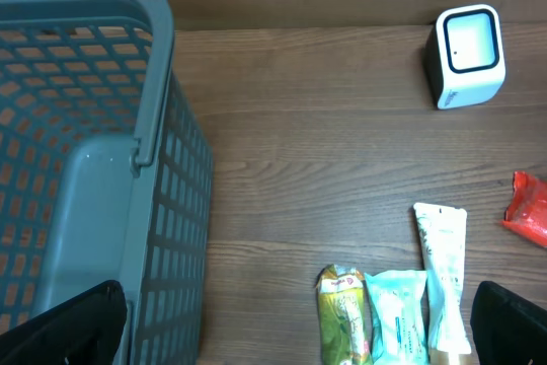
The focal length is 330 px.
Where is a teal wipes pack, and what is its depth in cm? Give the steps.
Pixel: (396, 287)
Opposite edges: (372, 318), (421, 317)
Apparent span = √((421 - 372)² + (318 - 317)²) = 49 px
Actual span ≈ 6.2 cm
Depth = focal length × actual span / apparent span = 330 × 6.2 / 49 = 41.8 cm
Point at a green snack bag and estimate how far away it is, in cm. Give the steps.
Pixel: (339, 285)
Opposite edges: (319, 318), (363, 313)
Apparent span = √((363 - 319)² + (318 - 313)²) = 44 px
Actual span ≈ 5.9 cm
Depth = focal length × actual span / apparent span = 330 × 5.9 / 44 = 44.3 cm
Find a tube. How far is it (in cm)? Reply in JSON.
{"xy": [441, 219], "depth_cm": 45.3}
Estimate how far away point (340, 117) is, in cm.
53.1
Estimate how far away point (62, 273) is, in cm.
46.4
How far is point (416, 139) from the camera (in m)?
0.512
